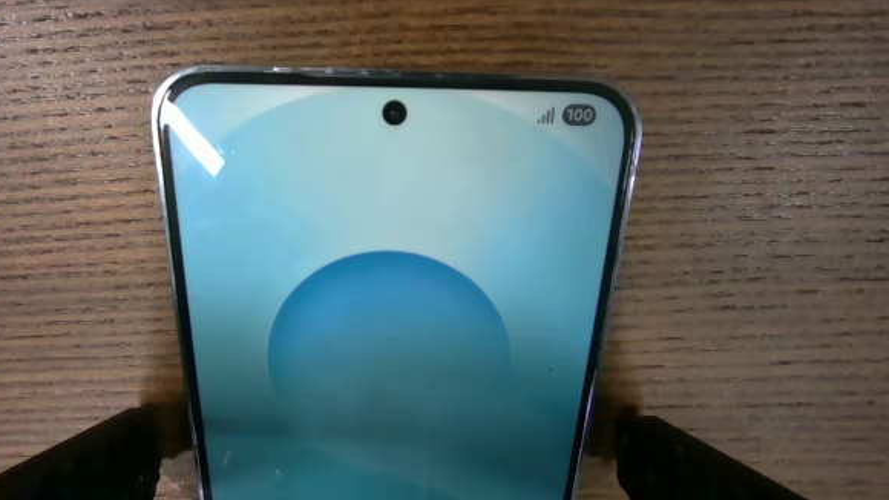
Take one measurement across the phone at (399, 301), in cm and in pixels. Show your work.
Physical size ≈ 7.3 cm
Endpoints: (177, 301), (607, 301)
Size in the image = 607 − 177 = 430 px
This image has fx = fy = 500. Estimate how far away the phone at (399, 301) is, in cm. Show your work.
Depth = focal length × physical size / size in the image = 500 × 7.3 / 430 = 8.5 cm
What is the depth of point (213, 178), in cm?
7.6
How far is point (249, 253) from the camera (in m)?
0.080
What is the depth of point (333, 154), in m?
0.075
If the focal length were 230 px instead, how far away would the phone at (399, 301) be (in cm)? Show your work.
Depth = focal length × physical size / size in the image = 230 × 7.3 / 430 = 3.9 cm
